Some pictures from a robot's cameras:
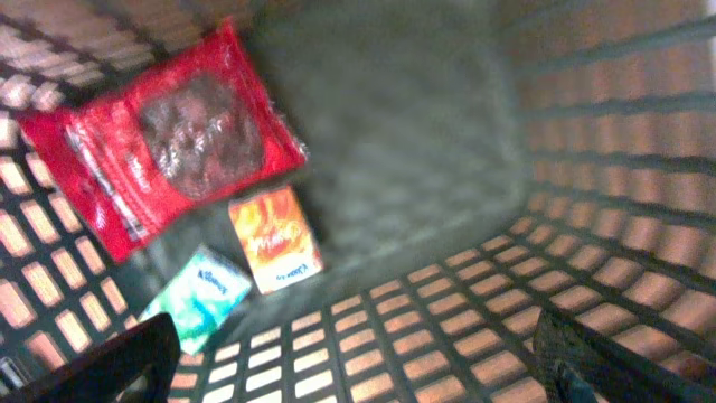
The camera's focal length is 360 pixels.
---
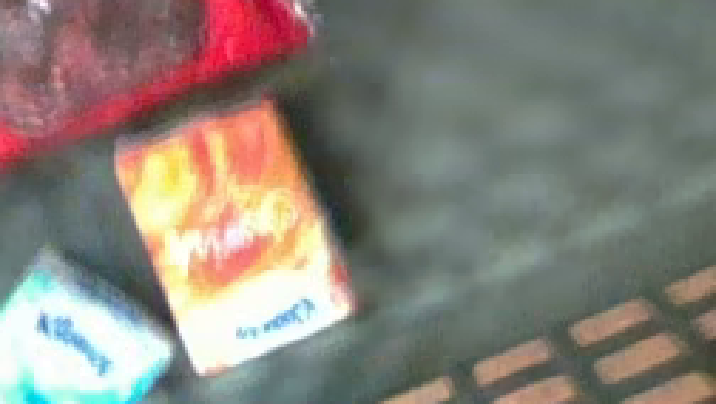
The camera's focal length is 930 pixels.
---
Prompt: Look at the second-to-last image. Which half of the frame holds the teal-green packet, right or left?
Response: left

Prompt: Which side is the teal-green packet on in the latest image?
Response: left

